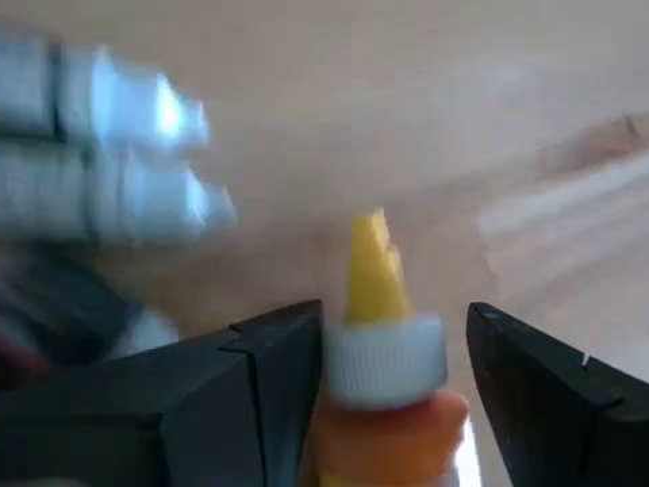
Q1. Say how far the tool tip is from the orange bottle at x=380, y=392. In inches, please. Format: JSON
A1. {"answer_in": 0.9}

